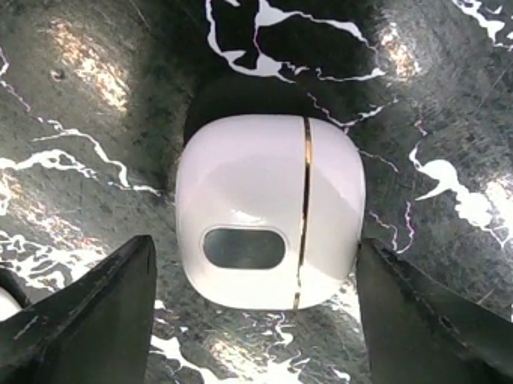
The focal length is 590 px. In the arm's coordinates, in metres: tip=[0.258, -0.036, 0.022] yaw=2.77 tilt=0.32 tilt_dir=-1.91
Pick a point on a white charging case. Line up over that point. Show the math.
White charging case: pixel (271, 187)
Spot straight below the gripper: (251, 248)
Error right in the image ≈ 0.005 m
Error up in the image ≈ 0.027 m
Image right, in the arm's axes = (cos(yaw), sin(yaw)) = (cos(2.77), sin(2.77)) = (-0.932, 0.363)
Image up, in the arm's axes = (-sin(yaw), cos(yaw)) = (-0.363, -0.932)
Move = error right × image right + error up × image up = 0.005 × (-0.932, 0.363) + 0.027 × (-0.363, -0.932) = (-0.014, -0.023) m
Goal = tip + move = (0.258, -0.036) + (-0.014, -0.023) = (0.244, -0.059) m
Length of the move = √((-0.014)² + (-0.023)²) = 0.027 m
Already lined up (within 0.02 m)? 0.027 ≥ 0.02, so no
